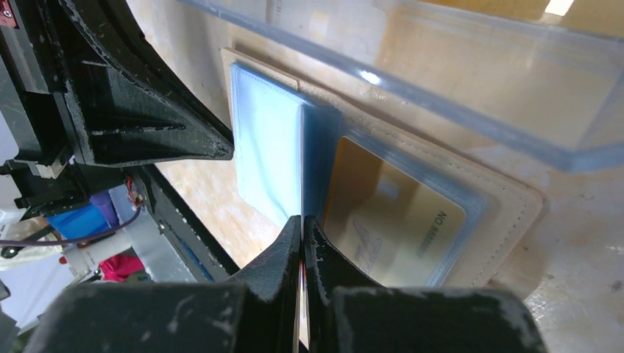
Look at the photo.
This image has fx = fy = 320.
How far does the spot at pixel (190, 173) lie from the point of view of this shot, in m?
0.314
Is the gap between the camera and the spot at pixel (392, 224) smaller than 0.31 metres?
yep
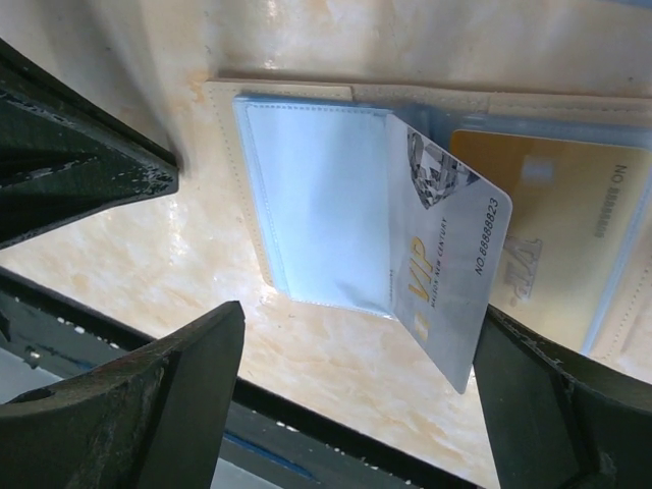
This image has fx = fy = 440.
How far does the spot at pixel (603, 433) lie from the point of view of this shot, in m?
0.062
Is the gap between the camera and the spot at pixel (194, 343) smaller than 0.06 metres?
nope
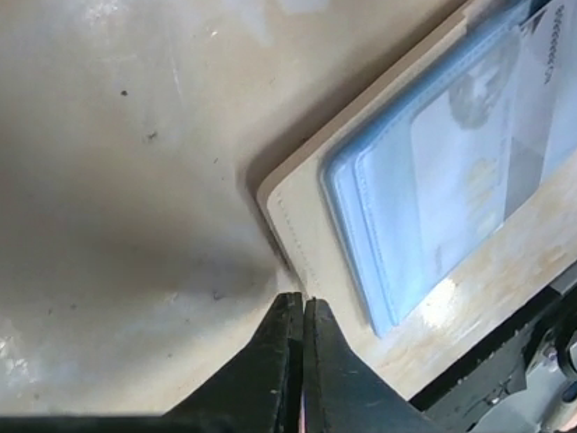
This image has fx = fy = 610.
How far does the spot at pixel (9, 34) lie from the point of view of this shot, in m?
0.075
Is the gap between the camera and the spot at pixel (498, 45) smaller than 0.3 metres?
yep
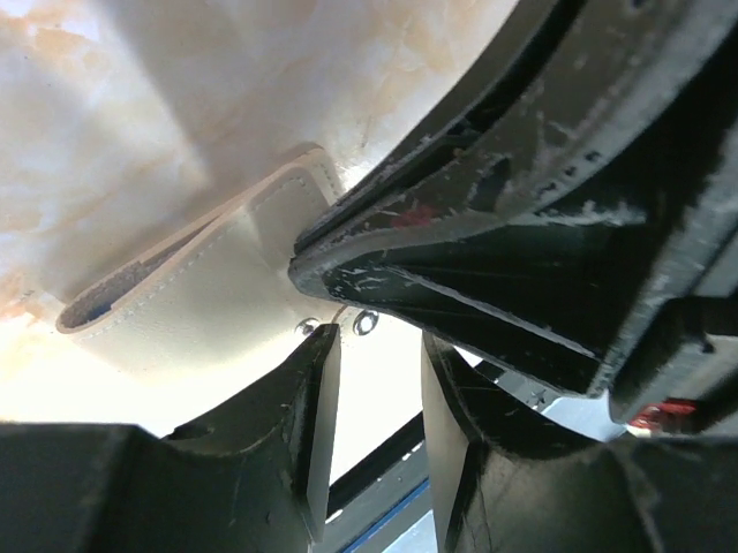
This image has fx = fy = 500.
How far does the spot at pixel (30, 327) lie from the point of view of this shot, in m?
0.124
Is the gap between the camera and the spot at pixel (552, 256) smaller than 0.07 metres?
nope
